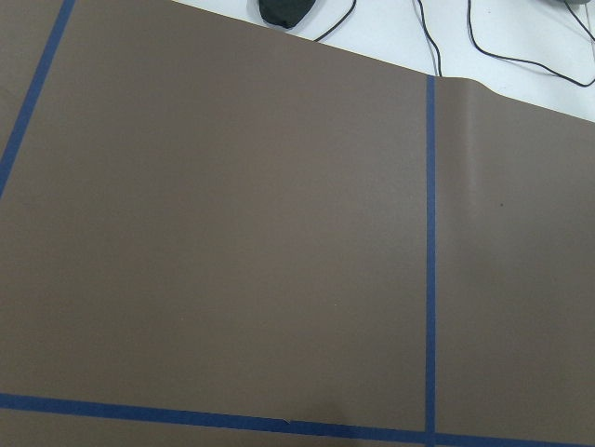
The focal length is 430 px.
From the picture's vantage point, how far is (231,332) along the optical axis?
0.37m

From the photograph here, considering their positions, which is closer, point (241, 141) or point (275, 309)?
point (275, 309)

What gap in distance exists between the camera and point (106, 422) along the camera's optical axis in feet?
1.07

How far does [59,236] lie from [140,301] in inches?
3.39

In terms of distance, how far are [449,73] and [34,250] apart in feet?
2.03

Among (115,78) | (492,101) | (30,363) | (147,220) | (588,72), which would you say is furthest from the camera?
(588,72)

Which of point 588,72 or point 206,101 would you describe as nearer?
point 206,101

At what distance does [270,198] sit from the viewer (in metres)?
0.42

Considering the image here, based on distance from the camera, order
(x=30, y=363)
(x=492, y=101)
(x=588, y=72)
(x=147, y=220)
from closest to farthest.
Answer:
(x=30, y=363) < (x=147, y=220) < (x=492, y=101) < (x=588, y=72)

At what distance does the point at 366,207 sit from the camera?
44.3 cm

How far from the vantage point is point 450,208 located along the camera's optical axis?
0.47 metres

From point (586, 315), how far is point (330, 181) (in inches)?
12.71

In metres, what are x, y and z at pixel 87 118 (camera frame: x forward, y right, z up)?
(0.393, -0.191, 0.097)

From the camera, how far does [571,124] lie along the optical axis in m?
0.56

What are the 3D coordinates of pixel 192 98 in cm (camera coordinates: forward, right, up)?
(42.7, -10.4, 12.6)

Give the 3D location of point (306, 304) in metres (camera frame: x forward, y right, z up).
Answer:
(0.396, 0.008, -0.072)

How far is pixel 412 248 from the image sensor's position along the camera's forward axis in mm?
443

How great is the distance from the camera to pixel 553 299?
0.47 m

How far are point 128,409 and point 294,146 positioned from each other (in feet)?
0.91

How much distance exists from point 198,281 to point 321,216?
0.439 feet

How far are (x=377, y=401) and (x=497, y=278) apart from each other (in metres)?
0.19

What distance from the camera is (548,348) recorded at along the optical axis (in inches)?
17.74

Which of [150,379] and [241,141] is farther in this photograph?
[241,141]
